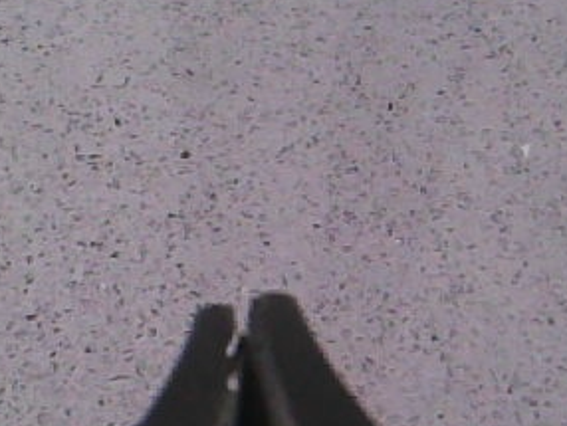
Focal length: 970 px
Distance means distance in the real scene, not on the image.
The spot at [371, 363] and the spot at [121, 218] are 87 millimeters apart.
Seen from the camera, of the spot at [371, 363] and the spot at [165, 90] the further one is the spot at [165, 90].
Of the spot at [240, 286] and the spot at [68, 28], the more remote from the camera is the spot at [68, 28].
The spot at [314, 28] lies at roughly 356 millimeters from the camera.
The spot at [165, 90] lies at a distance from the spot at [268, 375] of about 249 millimeters.
